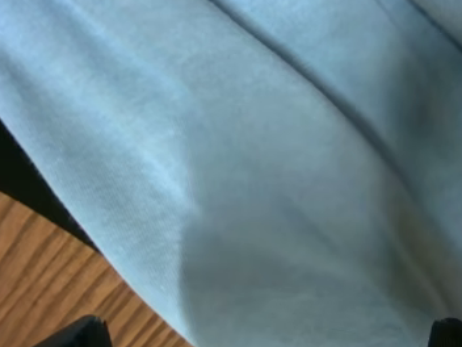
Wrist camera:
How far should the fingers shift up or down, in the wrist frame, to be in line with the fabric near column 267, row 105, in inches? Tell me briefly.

Around 1.7 inches up, I think.

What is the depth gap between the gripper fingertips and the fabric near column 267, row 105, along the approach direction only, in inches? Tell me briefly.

1.7 inches more.

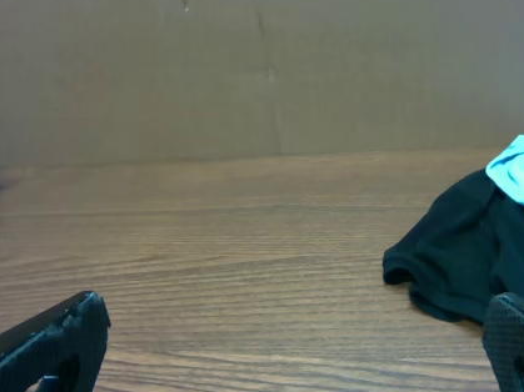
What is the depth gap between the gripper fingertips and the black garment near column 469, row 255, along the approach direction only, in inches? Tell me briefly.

8.7 inches more.

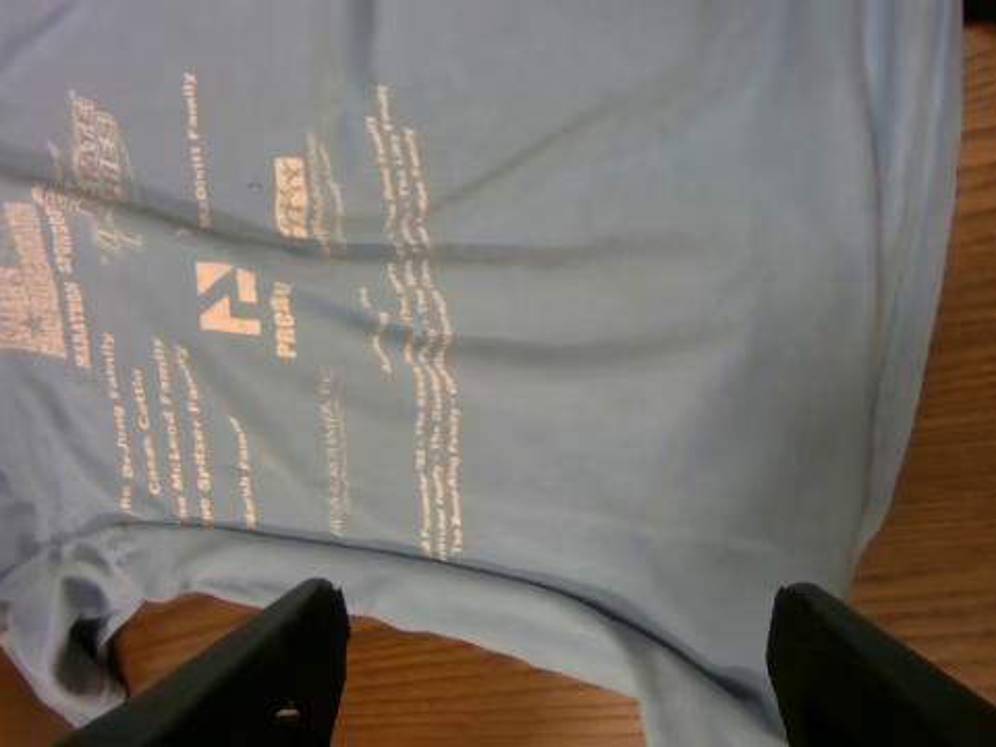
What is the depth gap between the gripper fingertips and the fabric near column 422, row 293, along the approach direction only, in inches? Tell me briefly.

9.2 inches more.

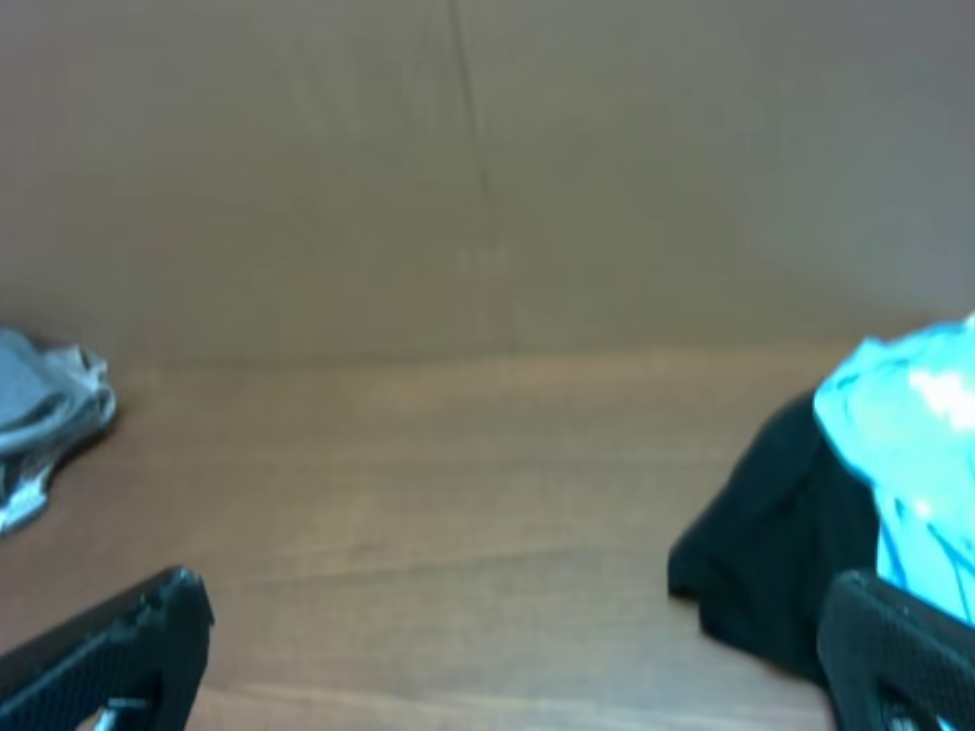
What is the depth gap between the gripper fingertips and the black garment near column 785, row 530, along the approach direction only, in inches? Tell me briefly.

12.4 inches more.

